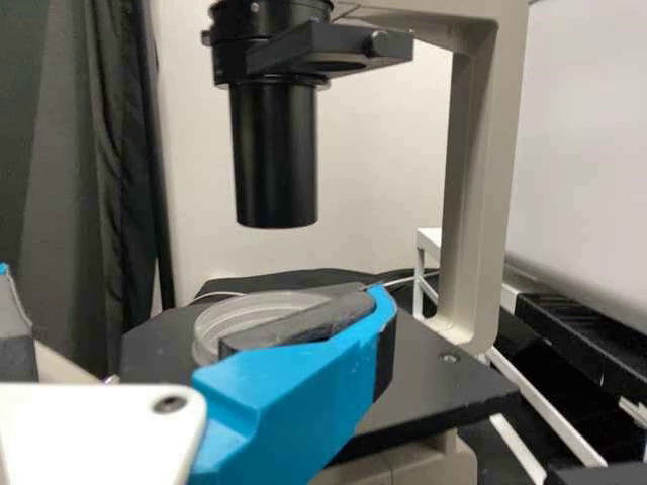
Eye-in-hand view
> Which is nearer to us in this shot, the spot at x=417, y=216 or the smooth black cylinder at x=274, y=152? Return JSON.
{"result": "smooth black cylinder at x=274, y=152"}
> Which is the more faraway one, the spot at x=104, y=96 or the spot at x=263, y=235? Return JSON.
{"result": "spot at x=263, y=235"}
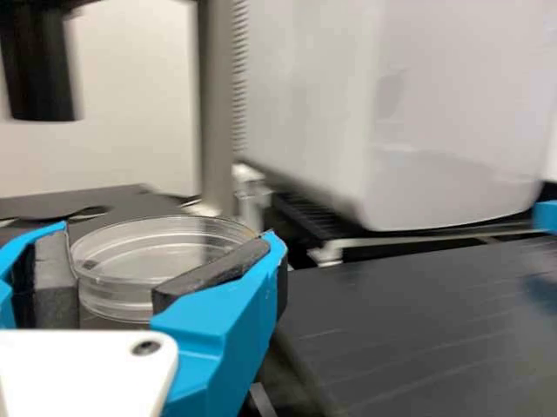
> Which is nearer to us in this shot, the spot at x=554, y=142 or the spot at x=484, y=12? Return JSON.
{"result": "spot at x=484, y=12"}
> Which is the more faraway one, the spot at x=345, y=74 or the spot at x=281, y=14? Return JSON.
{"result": "spot at x=281, y=14"}
